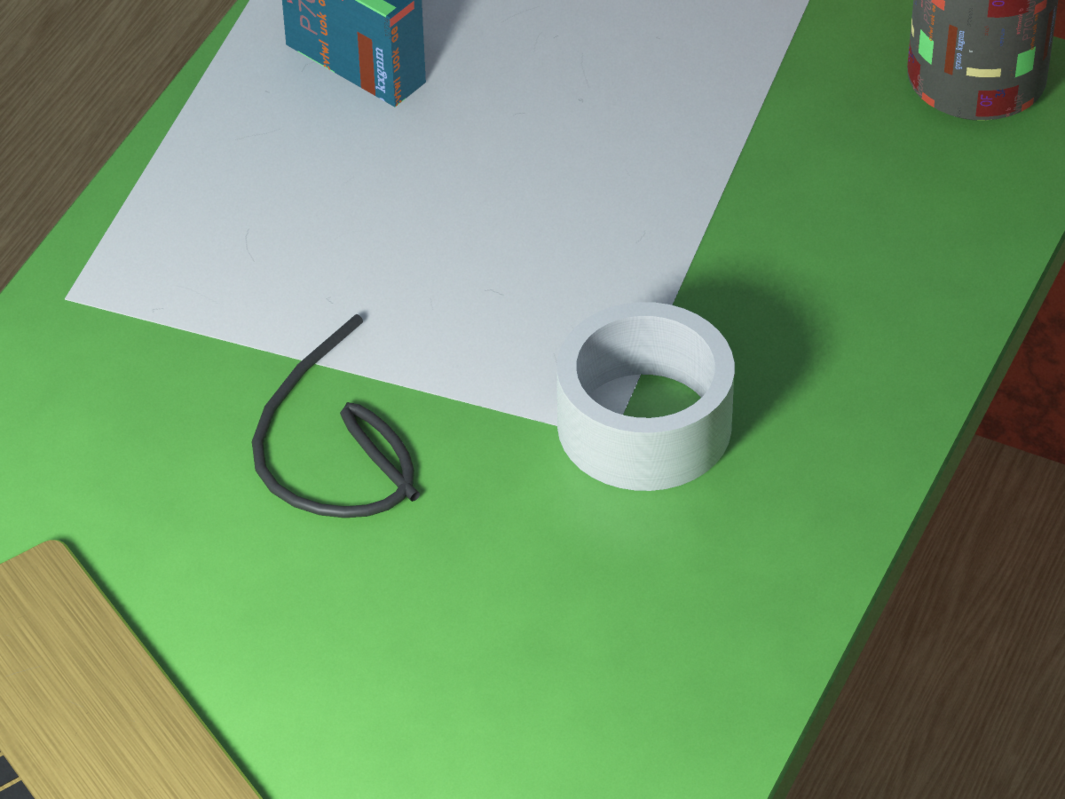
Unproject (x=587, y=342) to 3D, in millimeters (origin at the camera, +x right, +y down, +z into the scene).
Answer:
(30, -32, 1829)

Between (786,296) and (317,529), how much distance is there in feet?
1.035

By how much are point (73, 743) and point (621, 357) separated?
0.386m

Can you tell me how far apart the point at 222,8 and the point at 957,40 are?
4.666ft

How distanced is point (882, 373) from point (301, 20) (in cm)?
43.5

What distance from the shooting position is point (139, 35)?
3234mm

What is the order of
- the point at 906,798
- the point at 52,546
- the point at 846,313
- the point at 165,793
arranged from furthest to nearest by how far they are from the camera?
the point at 906,798
the point at 846,313
the point at 52,546
the point at 165,793

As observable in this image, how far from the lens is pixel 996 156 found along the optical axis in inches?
78.34

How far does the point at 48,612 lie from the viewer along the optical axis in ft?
5.742

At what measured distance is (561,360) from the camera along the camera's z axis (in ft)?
5.959

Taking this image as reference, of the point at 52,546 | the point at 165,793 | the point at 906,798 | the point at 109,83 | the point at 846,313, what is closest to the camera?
the point at 165,793

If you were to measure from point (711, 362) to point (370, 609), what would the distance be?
0.235 meters

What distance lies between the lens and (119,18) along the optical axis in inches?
128.01

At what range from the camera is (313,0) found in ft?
6.602

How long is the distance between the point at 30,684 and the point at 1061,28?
3.668 ft

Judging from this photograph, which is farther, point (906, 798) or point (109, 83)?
point (109, 83)

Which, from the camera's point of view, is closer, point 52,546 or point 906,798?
point 52,546

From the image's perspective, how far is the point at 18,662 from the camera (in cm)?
172.8

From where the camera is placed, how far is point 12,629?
1742 millimetres

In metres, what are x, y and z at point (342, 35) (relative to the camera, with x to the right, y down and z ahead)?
(-0.116, -0.221, 2.015)

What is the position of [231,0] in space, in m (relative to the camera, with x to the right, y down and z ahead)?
(-0.297, -0.393, 3.267)

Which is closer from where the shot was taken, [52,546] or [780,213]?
[52,546]

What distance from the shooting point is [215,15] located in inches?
128.04
